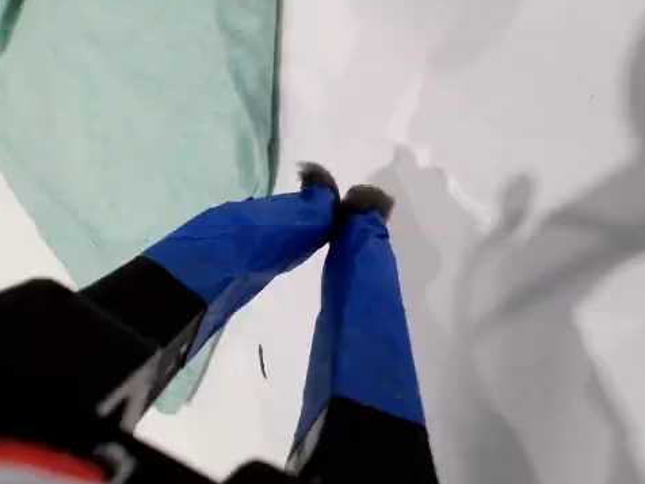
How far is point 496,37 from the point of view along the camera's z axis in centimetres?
18.3

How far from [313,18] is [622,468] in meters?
0.166

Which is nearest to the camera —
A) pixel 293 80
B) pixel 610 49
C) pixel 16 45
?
pixel 610 49

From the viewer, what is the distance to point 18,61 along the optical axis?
360 millimetres

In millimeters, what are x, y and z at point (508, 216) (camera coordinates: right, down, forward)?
(52, -7, 186)

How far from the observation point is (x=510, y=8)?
17.9cm

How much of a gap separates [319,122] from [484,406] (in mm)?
108

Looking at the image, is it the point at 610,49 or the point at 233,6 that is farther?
the point at 233,6

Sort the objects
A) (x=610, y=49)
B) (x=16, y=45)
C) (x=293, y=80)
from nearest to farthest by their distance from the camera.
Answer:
(x=610, y=49) < (x=293, y=80) < (x=16, y=45)

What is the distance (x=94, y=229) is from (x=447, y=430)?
0.210m

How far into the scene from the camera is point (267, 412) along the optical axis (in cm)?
26.0

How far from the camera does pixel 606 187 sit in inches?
6.58

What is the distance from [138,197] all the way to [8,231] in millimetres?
162

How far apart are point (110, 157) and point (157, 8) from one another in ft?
0.250

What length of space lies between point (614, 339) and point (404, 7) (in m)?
0.112

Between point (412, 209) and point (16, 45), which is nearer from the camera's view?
point (412, 209)

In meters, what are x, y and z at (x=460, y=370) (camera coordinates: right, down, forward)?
(0.042, 0.040, 0.203)

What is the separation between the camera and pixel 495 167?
0.187 metres

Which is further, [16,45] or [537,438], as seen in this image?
[16,45]

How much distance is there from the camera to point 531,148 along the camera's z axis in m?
0.179

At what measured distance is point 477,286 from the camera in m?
0.195

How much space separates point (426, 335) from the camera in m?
0.209

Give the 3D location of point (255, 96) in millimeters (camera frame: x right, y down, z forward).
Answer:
(-24, -52, 240)
